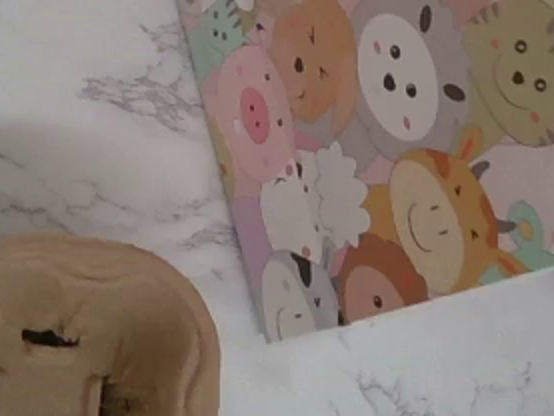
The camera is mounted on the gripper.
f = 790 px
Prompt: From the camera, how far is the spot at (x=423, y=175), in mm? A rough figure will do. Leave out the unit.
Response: 297

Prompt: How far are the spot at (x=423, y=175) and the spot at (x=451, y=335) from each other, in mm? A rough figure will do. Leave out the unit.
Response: 217

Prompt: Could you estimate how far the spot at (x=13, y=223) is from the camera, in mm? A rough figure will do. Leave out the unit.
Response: 349

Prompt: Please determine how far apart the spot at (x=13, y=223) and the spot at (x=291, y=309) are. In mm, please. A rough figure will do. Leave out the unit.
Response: 136

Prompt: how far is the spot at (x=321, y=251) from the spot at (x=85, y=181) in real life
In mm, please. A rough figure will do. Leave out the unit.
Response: 118

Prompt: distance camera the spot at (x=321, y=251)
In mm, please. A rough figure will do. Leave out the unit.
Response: 356

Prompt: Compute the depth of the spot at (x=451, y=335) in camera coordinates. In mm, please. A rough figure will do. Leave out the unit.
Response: 488

